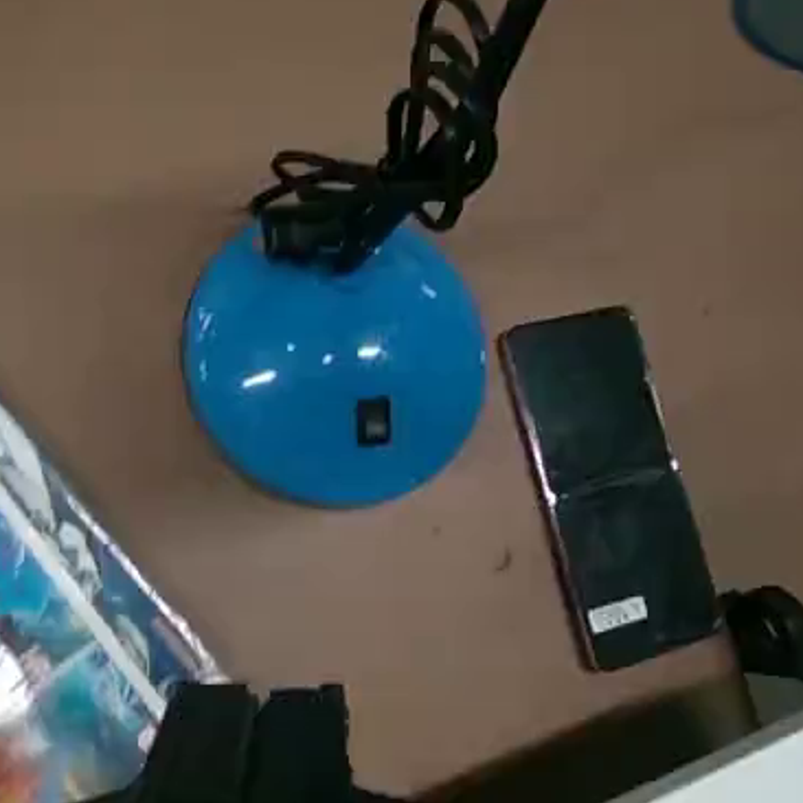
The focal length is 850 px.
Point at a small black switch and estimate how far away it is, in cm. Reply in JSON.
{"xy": [376, 411], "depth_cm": 35.0}
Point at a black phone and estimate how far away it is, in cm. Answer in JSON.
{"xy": [628, 553], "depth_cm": 40.4}
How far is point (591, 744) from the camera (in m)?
0.396
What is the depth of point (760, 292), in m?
0.450
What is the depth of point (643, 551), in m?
0.406
